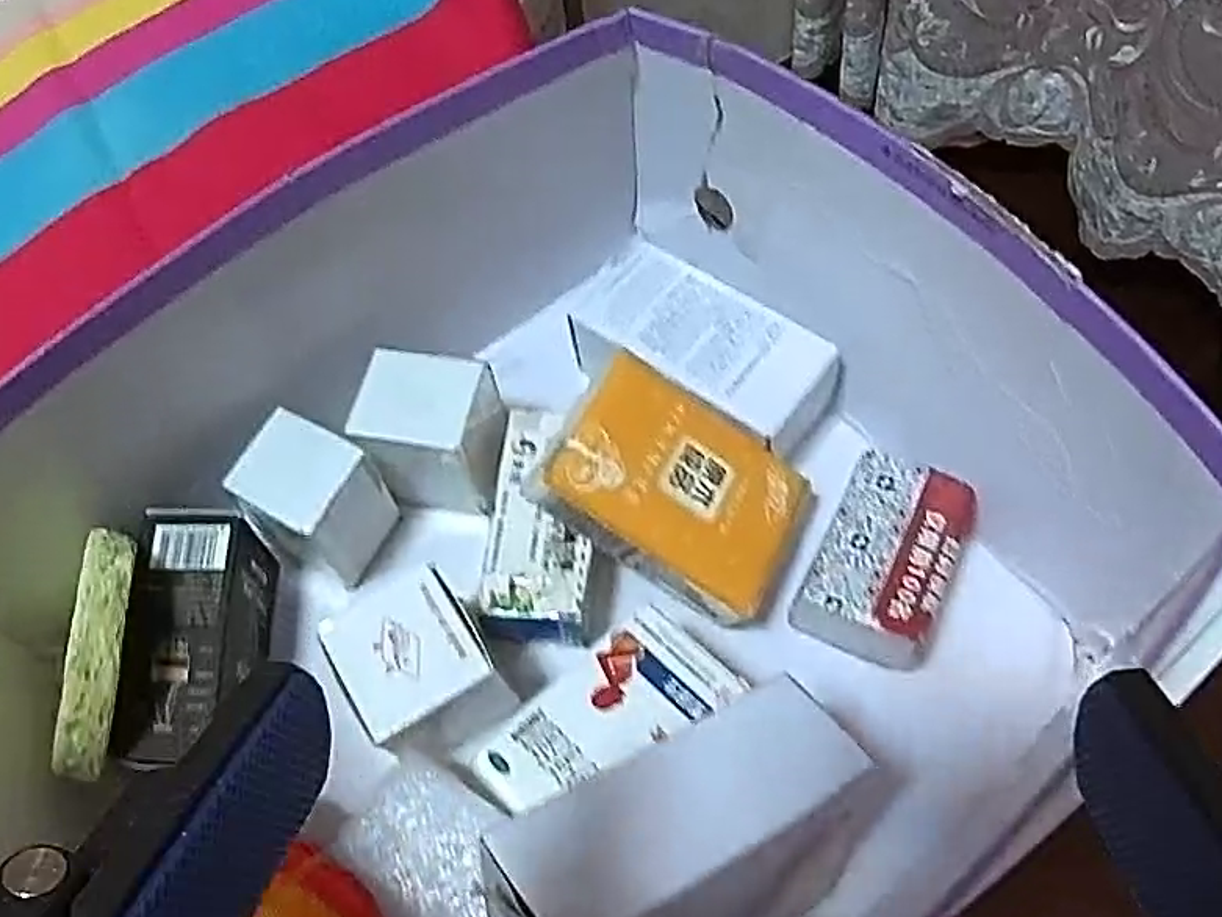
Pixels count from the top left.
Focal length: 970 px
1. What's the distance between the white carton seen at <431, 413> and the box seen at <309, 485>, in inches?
1.7 inches
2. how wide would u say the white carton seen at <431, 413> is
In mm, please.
49 millimetres
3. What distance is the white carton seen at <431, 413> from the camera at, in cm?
28.9 centimetres
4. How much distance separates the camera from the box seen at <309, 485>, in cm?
27.7 centimetres
